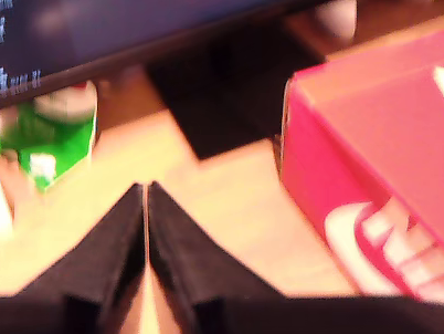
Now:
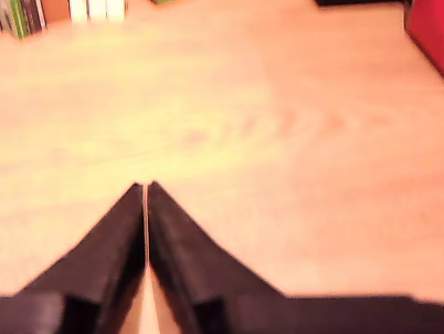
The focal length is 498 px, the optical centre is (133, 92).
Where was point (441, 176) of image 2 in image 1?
out of view
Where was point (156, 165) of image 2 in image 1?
out of view
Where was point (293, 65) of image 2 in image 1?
hidden
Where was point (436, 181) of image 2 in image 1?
out of view
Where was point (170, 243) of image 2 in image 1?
on the gripper
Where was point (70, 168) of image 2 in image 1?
out of view
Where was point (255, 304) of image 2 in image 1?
on the gripper
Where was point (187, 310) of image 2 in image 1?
on the gripper
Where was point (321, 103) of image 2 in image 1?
hidden
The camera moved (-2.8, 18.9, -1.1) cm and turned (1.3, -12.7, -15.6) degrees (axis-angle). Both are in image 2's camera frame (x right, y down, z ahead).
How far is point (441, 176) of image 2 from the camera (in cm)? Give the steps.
Match in image 1: out of view, so can't triangulate
Depth by eye ≈ 29.0 cm
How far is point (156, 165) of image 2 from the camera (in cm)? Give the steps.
Match in image 1: out of view, so can't triangulate
Depth by eye ≈ 31.9 cm
